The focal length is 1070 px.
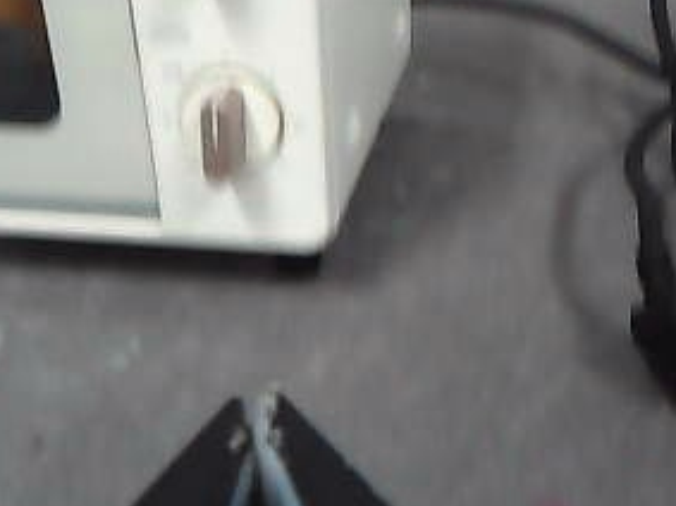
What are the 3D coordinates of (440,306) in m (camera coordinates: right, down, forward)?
(0.038, 0.020, 0.401)

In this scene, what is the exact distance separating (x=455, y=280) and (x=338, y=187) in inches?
2.42

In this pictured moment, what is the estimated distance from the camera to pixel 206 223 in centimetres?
38.8

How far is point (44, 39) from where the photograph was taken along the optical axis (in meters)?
0.365

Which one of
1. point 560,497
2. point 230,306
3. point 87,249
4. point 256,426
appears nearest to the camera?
point 256,426

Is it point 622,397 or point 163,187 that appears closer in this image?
point 622,397

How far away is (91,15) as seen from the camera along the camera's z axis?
1.169ft

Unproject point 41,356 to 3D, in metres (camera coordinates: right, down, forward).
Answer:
(-0.106, 0.037, 0.379)

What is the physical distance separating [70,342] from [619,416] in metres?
0.189

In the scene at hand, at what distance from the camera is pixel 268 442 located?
11.6cm

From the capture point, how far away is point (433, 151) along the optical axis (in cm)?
51.8

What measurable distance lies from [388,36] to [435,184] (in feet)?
0.228

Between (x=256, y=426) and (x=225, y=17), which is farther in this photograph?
(x=225, y=17)

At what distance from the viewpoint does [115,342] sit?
0.385 m

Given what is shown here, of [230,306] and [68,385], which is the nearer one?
[68,385]

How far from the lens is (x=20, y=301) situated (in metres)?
0.411

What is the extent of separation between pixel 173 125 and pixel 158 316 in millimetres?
75

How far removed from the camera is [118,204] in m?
0.394

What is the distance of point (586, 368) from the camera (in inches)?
14.45

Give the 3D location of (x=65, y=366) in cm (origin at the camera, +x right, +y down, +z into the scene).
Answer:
(-9.5, 4.0, 37.3)

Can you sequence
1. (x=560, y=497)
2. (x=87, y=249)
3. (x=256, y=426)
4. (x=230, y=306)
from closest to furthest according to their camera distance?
(x=256, y=426) < (x=560, y=497) < (x=230, y=306) < (x=87, y=249)

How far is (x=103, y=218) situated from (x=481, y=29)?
1.117ft

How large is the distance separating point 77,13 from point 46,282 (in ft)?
0.383
